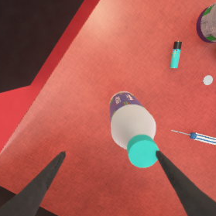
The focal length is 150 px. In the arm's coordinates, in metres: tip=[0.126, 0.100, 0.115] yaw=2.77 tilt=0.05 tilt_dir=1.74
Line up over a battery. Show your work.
Battery: at (176, 54)
Spot straight below the gripper: (108, 102)
Offset right in the picture ~ 0.132 m
Offset up in the picture ~ 0.099 m
Picture right, in the arm's axes = (cos(yaw), sin(yaw)) = (cos(2.77), sin(2.77)) = (-0.932, 0.363)
Picture up, in the arm's axes = (-sin(yaw), cos(yaw)) = (-0.363, -0.932)
Move = offset right * picture right + offset up * picture up = 0.132 * (-0.932, 0.363) + 0.099 * (-0.363, -0.932) = (-0.159, -0.044) m
New position = tip + move = (0.126, 0.100) + (-0.159, -0.044) = (-0.033, 0.056) m
Length of the move = sqrt((-0.159)**2 + (-0.044)**2) = 0.165 m
Lined up before moving (within 0.02 m)? 0.165 >= 0.02, so no
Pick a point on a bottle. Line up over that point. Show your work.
Bottle: at (132, 126)
Spot straight below the gripper: (108, 102)
Offset right in the picture ~ 0.026 m
Offset up in the picture ~ 0.011 m, ignoring height (the point only appears below the landing spot because of the viewpoint)
Picture right, in the arm's axes = (cos(yaw), sin(yaw)) = (cos(2.77), sin(2.77)) = (-0.932, 0.363)
Picture up, in the arm's axes = (-sin(yaw), cos(yaw)) = (-0.363, -0.932)
Move = offset right * picture right + offset up * picture up = 0.026 * (-0.932, 0.363) + 0.011 * (-0.363, -0.932) = (-0.028, -0.001) m
New position = tip + move = (0.126, 0.100) + (-0.028, -0.001) = (0.098, 0.099) m
Length of the move = sqrt((-0.028)**2 + (-0.001)**2) = 0.028 m
Lined up before moving (within 0.02 m)? 0.028 >= 0.02, so no
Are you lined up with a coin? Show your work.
Coin: at (207, 80)
Spot straight below the gripper: (108, 102)
Offset right in the picture ~ 0.212 m
Offset up in the picture ~ 0.047 m
Picture right, in the arm's axes = (cos(yaw), sin(yaw)) = (cos(2.77), sin(2.77)) = (-0.932, 0.363)
Picture up, in the arm's axes = (-sin(yaw), cos(yaw)) = (-0.363, -0.932)
Move = offset right * picture right + offset up * picture up = 0.212 * (-0.932, 0.363) + 0.047 * (-0.363, -0.932) = (-0.215, 0.033) m
New position = tip + move = (0.126, 0.100) + (-0.215, 0.033) = (-0.089, 0.133) m
Length of the move = sqrt((-0.215)**2 + 0.033**2) = 0.218 m
Lined up (within 0.02 m)? 0.218 >= 0.02, so no
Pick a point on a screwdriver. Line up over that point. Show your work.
Screwdriver: at (201, 138)
Spot straight below the gripper: (108, 102)
Offset right in the picture ~ 0.209 m
Offset up in the picture ~ -0.081 m
Picture right, in the arm's axes = (cos(yaw), sin(yaw)) = (cos(2.77), sin(2.77)) = (-0.932, 0.363)
Picture up, in the arm's axes = (-sin(yaw), cos(yaw)) = (-0.363, -0.932)
Move = offset right * picture right + offset up * picture up = 0.209 * (-0.932, 0.363) + (-0.081) * (-0.363, -0.932) = (-0.165, 0.151) m
New position = tip + move = (0.126, 0.100) + (-0.165, 0.151) = (-0.039, 0.251) m
Length of the move = sqrt((-0.165)**2 + 0.151**2) = 0.224 m
Lined up before moving (within 0.02 m)? 0.224 >= 0.02, so no
